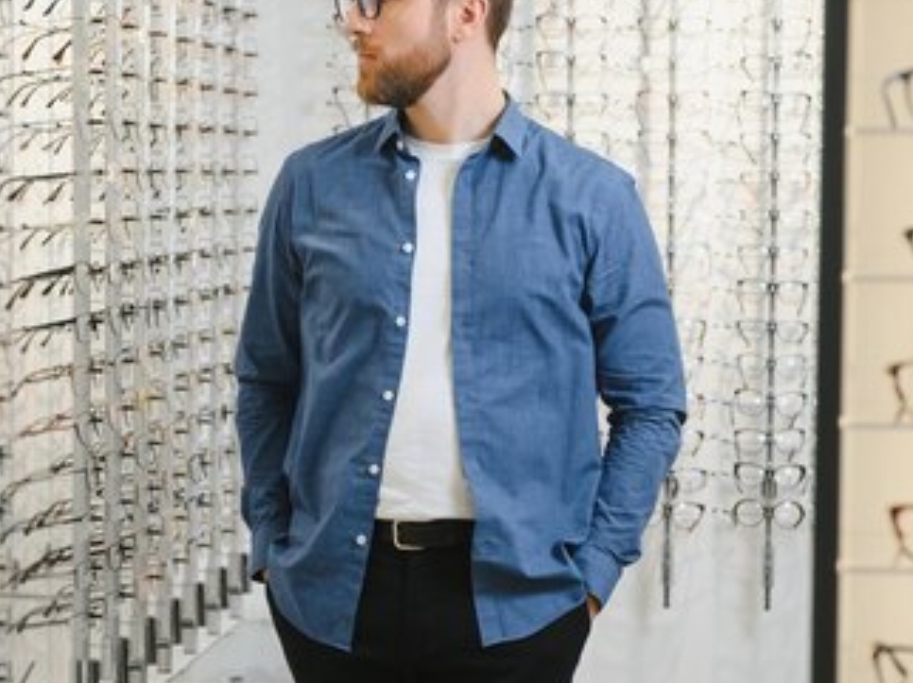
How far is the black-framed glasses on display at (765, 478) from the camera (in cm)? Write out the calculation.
Edge pixels: (732, 477), (808, 480)
True size ≈ 17.5 cm
Size in the image = sqrt((808 - 732)^2 + (480 - 477)^2) = 76 px
Focal length ≈ 2430 px
Depth = focal length * true size / size in the image = 2430 * 17.5 / 76 = 559.5 cm
